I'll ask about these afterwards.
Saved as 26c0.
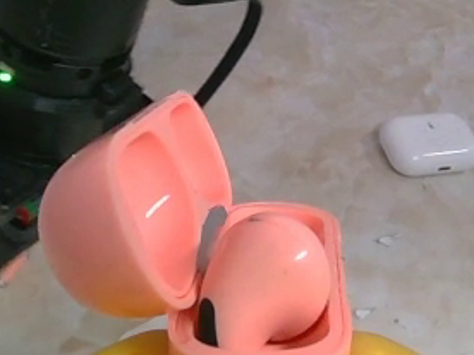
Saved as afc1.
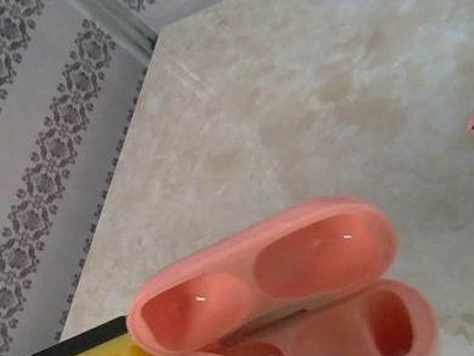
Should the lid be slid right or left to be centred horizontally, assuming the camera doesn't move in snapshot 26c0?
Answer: right
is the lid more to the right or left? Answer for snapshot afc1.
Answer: right
